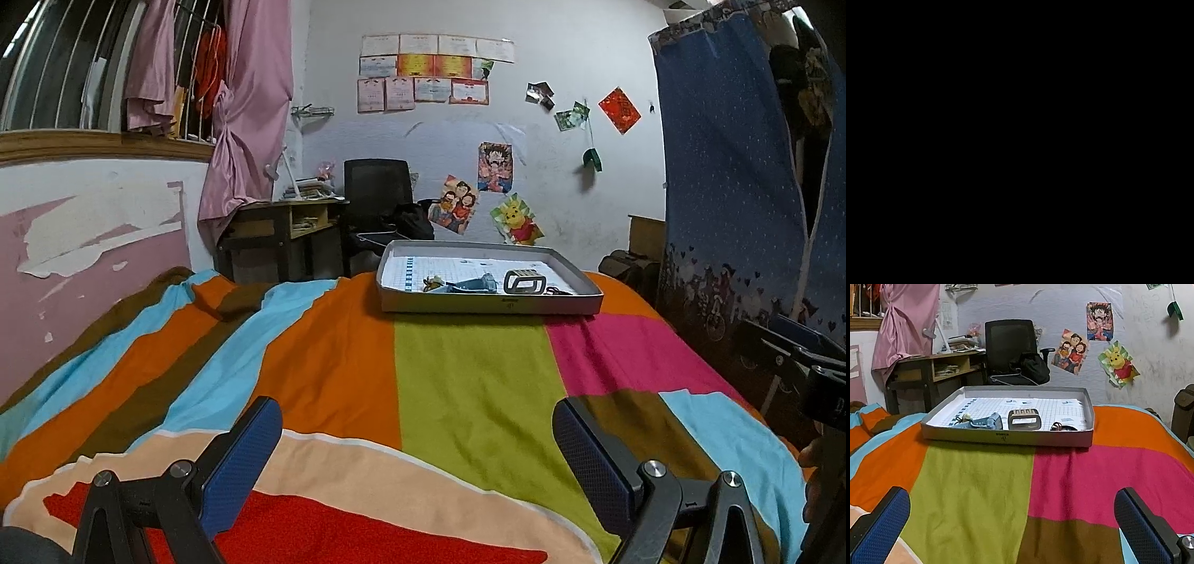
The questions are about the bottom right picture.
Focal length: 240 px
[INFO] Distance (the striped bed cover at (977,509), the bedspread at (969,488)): 4.4 cm.
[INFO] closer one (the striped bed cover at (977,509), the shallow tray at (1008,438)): The striped bed cover.
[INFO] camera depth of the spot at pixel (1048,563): 27.5 cm.
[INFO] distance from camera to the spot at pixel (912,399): 140.0 cm.
